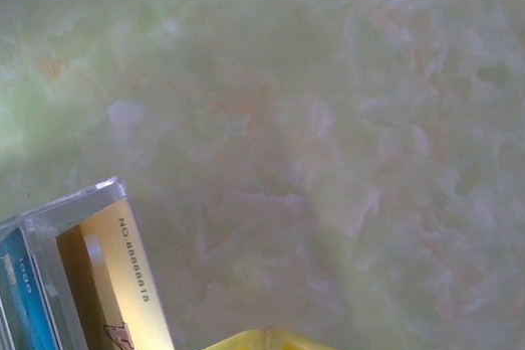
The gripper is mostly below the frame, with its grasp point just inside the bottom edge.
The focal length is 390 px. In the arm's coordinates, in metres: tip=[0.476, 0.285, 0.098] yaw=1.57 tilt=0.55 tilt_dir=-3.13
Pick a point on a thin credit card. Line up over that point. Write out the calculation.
Thin credit card: pixel (16, 277)
Spot straight below the gripper: (266, 298)
Offset right in the picture ≈ -0.085 m
Offset up in the picture ≈ 0.015 m
Picture right, in the arm's axes = (cos(yaw), sin(yaw)) = (cos(1.57), sin(1.57)) = (0.001, 1.000)
Picture up, in the arm's axes = (-sin(yaw), cos(yaw)) = (-1.000, 0.001)
Move = offset right * picture right + offset up * picture up = -0.085 * (0.001, 1.000) + 0.015 * (-1.000, 0.001) = (-0.015, -0.085) m
Target = tip + move = (0.476, 0.285) + (-0.015, -0.085) = (0.461, 0.200) m
Distance to move = sqrt((-0.015)^2 + (-0.085)^2) = 0.086 m
Already lined up (within 0.02 m)? 0.086 >= 0.02, so no
